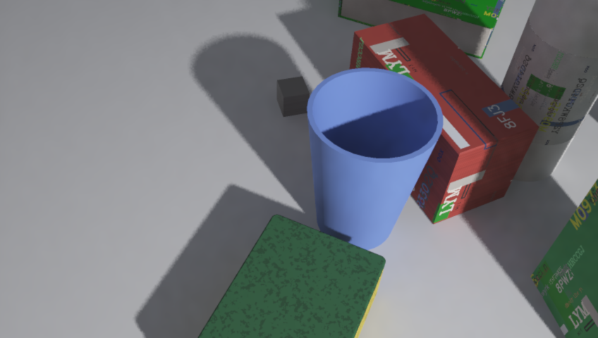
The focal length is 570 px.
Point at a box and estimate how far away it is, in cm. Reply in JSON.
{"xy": [469, 110], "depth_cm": 36.1}
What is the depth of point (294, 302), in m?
0.31
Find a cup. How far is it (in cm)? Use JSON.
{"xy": [370, 130], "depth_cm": 36.8}
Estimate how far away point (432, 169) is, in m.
0.37
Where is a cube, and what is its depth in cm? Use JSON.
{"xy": [293, 96], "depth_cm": 44.1}
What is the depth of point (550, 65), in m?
0.35
